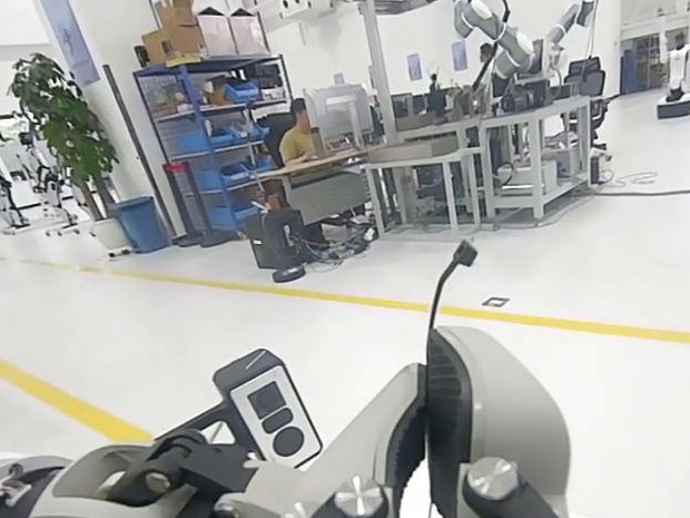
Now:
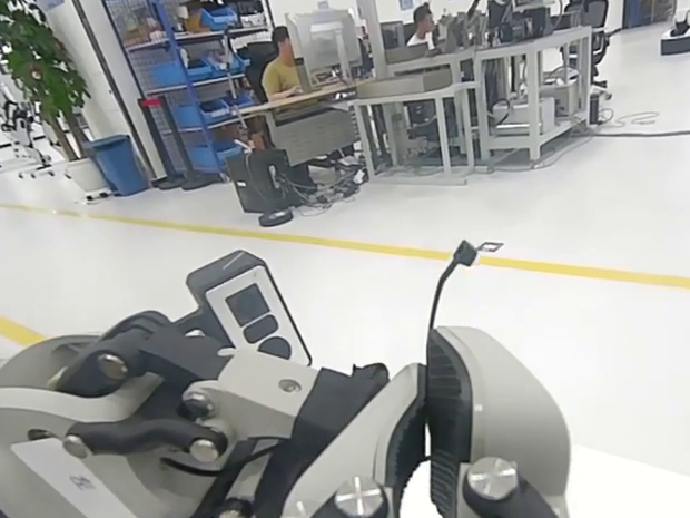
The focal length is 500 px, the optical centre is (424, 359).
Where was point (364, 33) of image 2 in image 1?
[376, 102]
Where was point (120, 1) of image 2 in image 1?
[151, 78]
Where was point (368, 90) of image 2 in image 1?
[379, 155]
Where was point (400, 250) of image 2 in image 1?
[408, 304]
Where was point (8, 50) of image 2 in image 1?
[45, 121]
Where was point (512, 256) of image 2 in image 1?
[517, 311]
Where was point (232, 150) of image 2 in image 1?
[249, 211]
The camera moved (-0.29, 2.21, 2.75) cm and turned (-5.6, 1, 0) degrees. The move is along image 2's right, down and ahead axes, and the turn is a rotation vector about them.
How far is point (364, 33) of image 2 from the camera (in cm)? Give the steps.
Same point in image 1: (376, 102)
Lens distortion: small
Without the rotation = (376, 102) rotated by (5.6, -1, 0) degrees = (364, 36)
Parallax in y = 36 − 33 = 3 px, too small to triangulate
Estimated depth ≈ 388.9 cm
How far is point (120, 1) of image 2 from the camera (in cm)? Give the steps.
Same point in image 1: (151, 78)
Lens distortion: small
Without the rotation = (151, 78) rotated by (5.6, -1, 0) degrees = (122, 6)
Parallax in y = 6 − 1 = 5 px, too small to triangulate
Estimated depth ≈ 408.2 cm
